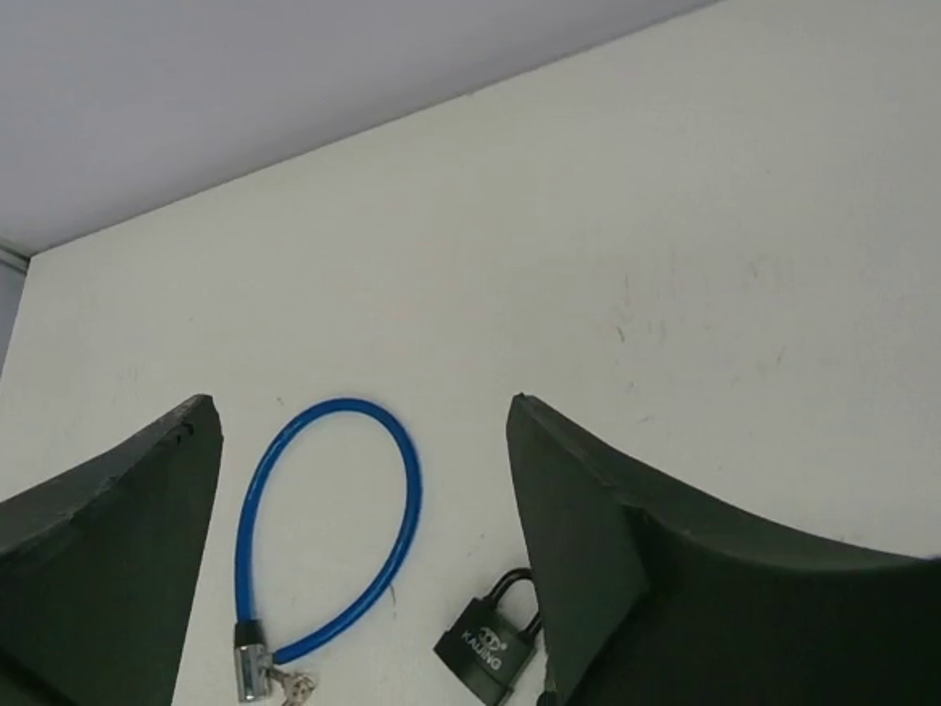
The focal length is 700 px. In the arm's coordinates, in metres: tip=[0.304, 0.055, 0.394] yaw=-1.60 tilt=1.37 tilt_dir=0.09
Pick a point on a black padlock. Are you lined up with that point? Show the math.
Black padlock: pixel (482, 648)
Going straight down, the gripper lands at: (668, 575)
Offset right in the picture ≈ -0.122 m
Offset up in the picture ≈ -0.042 m
Picture right, in the arm's axes = (cos(yaw), sin(yaw)) = (cos(-1.60), sin(-1.60)) = (-0.029, -1.000)
Picture up, in the arm's axes = (-sin(yaw), cos(yaw)) = (1.000, -0.029)
Move = offset right * picture right + offset up * picture up = -0.122 * (-0.029, -1.000) + (-0.042) * (1.000, -0.029) = (-0.038, 0.123) m
Target = tip + move = (0.304, 0.055) + (-0.038, 0.123) = (0.266, 0.178) m
Length of the move = sqrt((-0.038)^2 + 0.123^2) = 0.129 m
Lined up (within 0.02 m)? 0.129 >= 0.02, so no
